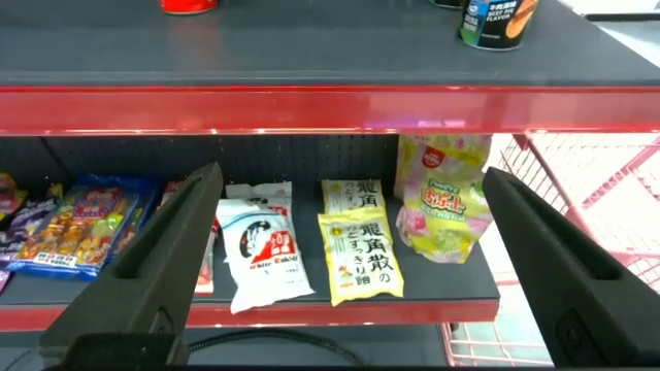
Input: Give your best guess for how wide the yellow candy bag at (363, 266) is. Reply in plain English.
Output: roughly 11.6 cm
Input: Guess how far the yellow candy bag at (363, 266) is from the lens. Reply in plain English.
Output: Close to 56.8 cm.
